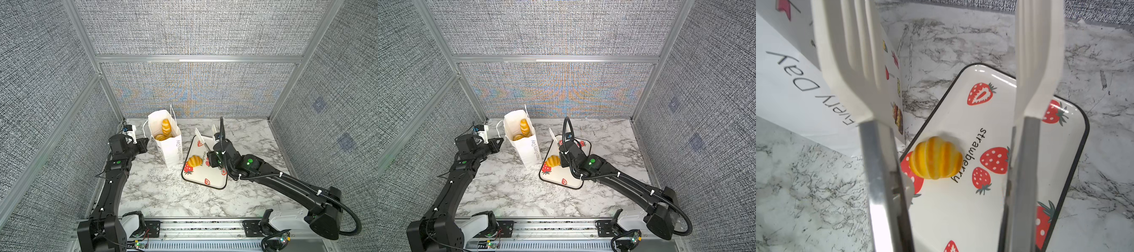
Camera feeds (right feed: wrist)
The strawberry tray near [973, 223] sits 21.7 centimeters from the gripper's fingertips.
